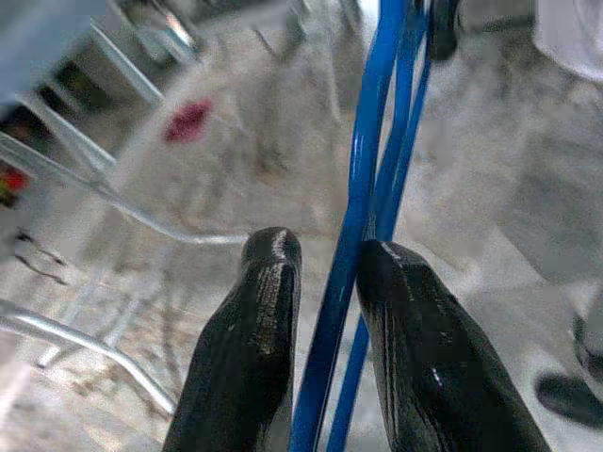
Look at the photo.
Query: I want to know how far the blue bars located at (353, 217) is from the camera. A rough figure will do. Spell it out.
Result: ninety-four millimetres
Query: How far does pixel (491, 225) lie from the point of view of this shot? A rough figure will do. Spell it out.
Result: eight hundred seventy-five millimetres
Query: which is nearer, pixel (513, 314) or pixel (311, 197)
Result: pixel (513, 314)
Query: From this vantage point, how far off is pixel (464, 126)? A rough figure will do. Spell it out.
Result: one thousand forty-four millimetres
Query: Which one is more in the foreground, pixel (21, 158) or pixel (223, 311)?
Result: pixel (223, 311)
